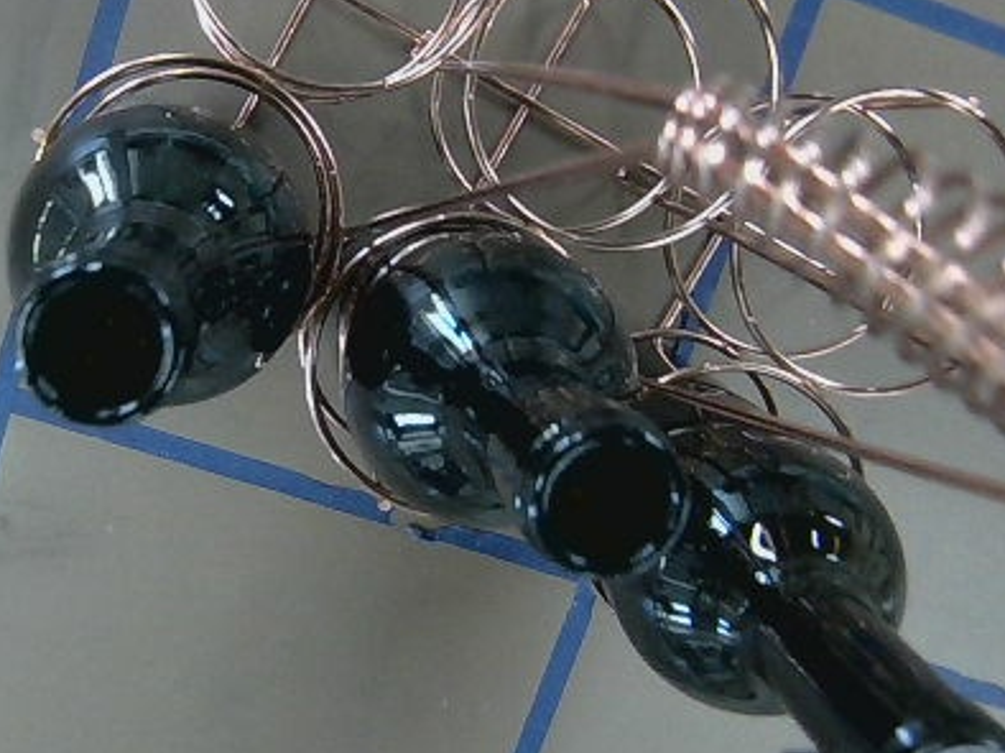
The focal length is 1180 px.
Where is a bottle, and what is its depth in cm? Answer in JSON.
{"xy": [488, 356], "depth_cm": 25.3}
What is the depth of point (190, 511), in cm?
44.7
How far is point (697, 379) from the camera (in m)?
0.439
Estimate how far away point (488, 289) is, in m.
0.268
